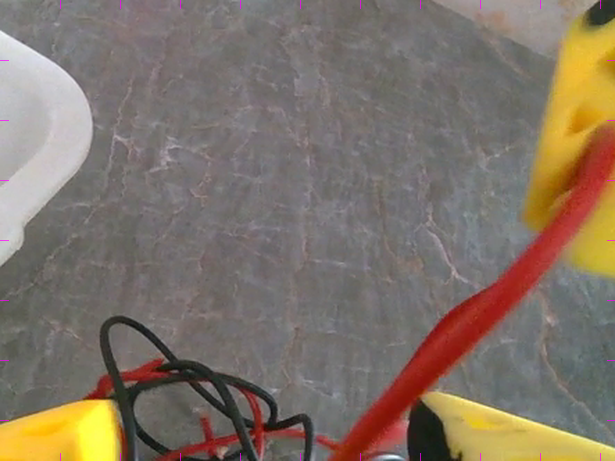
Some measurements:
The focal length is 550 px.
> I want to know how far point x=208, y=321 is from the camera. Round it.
0.27 metres
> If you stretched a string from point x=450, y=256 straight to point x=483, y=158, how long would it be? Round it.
0.11 metres
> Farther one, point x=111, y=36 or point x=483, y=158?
point x=483, y=158
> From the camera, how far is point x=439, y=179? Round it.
0.40 metres
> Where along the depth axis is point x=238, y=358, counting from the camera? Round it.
0.26 metres
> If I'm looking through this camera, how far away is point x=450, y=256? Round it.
0.35 metres
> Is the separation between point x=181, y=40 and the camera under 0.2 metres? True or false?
false
